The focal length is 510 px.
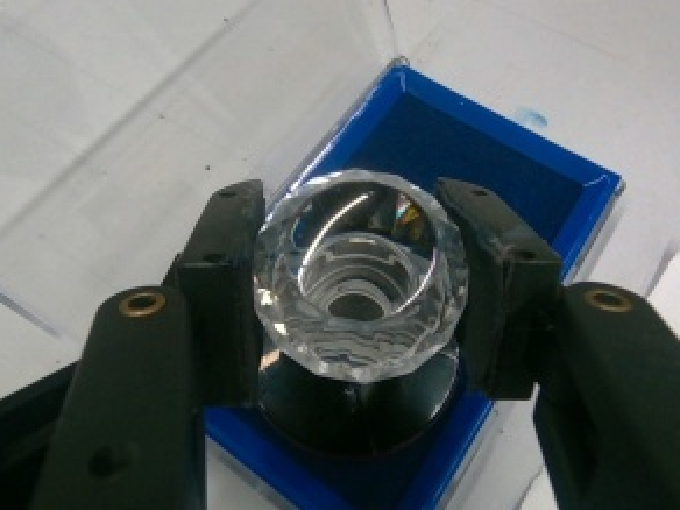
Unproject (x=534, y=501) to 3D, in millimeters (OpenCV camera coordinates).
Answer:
(51, 66, 135)

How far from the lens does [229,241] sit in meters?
0.083

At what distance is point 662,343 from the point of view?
0.067 metres

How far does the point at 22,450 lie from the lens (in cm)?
6.3

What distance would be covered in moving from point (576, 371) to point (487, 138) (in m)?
0.112

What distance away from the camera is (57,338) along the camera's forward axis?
0.150m

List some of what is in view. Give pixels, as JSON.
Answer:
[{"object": "stamp", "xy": [359, 271]}]

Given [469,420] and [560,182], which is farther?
[560,182]

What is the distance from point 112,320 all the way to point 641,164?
0.181 m

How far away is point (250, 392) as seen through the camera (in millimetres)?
86

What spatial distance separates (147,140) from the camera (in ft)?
0.594

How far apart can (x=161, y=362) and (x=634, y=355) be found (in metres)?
0.061

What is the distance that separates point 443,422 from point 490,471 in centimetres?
2.4

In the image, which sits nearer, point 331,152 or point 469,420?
point 469,420

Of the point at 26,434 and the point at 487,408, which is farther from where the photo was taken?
the point at 487,408

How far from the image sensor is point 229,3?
0.691 ft

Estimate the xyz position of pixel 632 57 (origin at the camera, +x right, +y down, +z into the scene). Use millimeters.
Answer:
(115, -78, 201)

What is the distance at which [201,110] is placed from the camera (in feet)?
0.614
